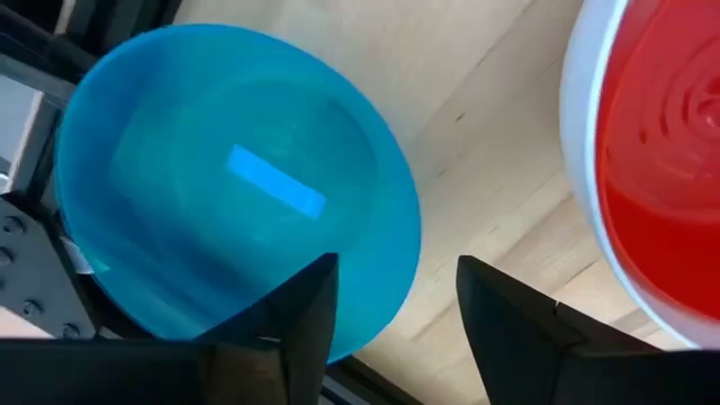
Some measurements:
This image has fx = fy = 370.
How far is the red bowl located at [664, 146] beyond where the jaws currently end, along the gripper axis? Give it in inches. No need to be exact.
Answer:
Approximately 1 in
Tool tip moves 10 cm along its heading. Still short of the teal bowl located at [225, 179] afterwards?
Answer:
No
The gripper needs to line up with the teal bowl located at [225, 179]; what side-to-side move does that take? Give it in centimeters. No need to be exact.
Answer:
7 cm to the left
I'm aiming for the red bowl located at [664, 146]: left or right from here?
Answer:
Right
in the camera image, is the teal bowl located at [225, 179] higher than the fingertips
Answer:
Yes
